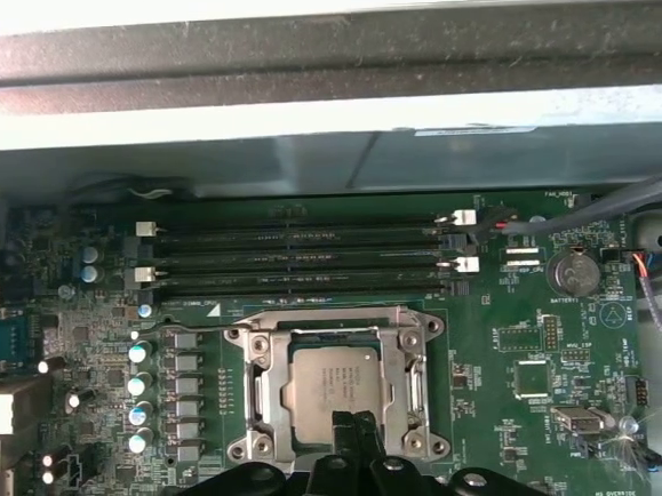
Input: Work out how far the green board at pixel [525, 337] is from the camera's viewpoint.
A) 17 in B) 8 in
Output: B) 8 in
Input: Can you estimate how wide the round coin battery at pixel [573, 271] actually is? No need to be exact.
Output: 1 in
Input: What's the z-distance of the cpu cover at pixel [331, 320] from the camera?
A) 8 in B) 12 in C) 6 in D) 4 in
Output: A) 8 in
